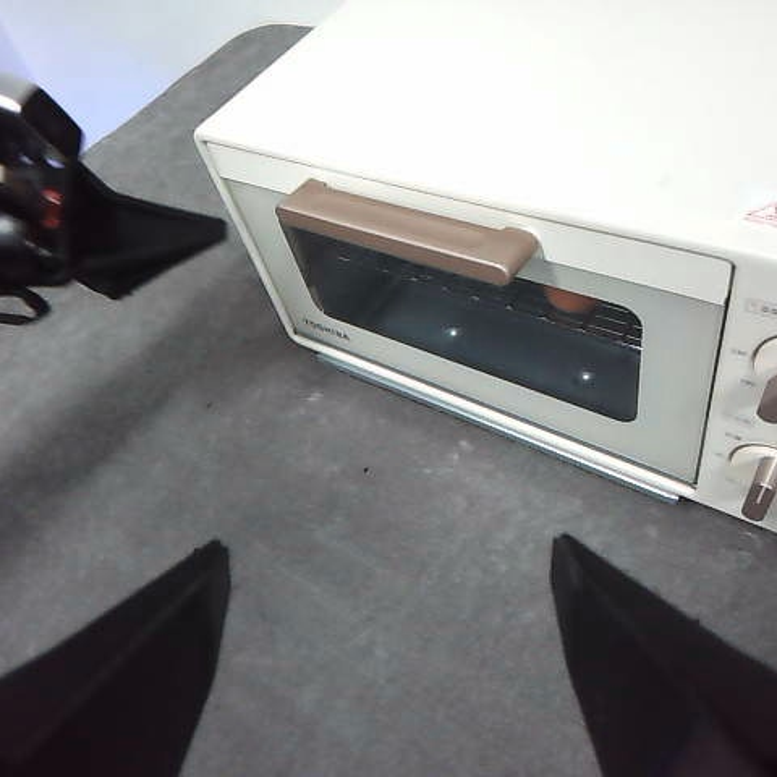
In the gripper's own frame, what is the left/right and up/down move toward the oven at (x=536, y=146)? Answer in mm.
Right 66 millimetres, up 54 millimetres

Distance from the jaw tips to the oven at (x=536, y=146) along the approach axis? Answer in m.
0.243 metres

